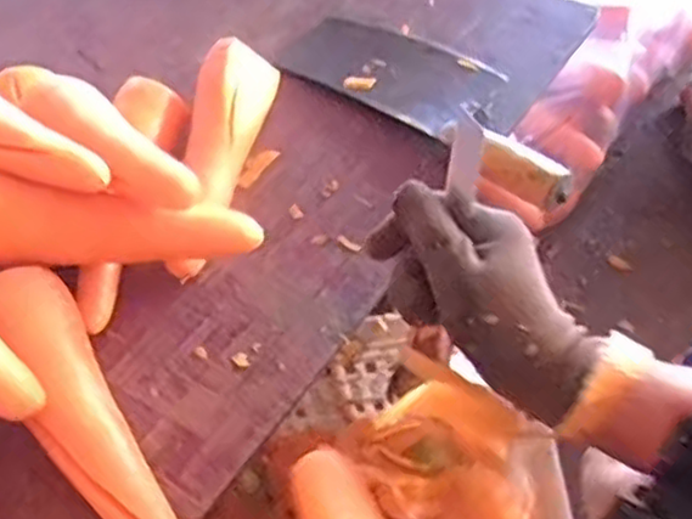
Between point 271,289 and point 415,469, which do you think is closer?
point 271,289

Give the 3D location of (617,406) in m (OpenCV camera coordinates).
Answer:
(0.127, 0.069, 0.384)

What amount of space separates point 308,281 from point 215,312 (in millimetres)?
63

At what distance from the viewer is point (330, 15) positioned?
2.314 feet

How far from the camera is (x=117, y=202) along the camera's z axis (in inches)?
19.98

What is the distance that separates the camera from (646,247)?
0.962 meters

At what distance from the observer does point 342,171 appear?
1.978 ft

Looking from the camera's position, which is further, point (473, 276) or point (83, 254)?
point (83, 254)

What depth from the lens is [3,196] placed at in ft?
1.644

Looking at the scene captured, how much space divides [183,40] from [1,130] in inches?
9.02

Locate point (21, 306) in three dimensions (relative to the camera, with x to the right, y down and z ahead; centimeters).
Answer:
(-18.8, 2.8, 49.1)

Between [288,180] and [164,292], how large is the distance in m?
0.121

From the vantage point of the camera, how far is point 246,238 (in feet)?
1.695

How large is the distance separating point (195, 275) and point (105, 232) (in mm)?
68

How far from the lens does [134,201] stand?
1.667 ft

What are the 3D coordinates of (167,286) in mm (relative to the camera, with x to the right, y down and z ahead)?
(-118, 18, 555)

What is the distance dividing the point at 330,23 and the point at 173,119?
0.176 metres

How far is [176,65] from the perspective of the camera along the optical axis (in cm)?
68.2

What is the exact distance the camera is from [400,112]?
2.016ft

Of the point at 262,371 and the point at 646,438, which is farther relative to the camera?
the point at 262,371

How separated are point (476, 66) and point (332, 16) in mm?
138

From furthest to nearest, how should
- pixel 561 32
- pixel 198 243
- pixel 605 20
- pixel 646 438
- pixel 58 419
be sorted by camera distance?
1. pixel 605 20
2. pixel 561 32
3. pixel 198 243
4. pixel 58 419
5. pixel 646 438

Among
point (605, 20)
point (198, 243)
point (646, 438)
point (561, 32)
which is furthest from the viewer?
point (605, 20)
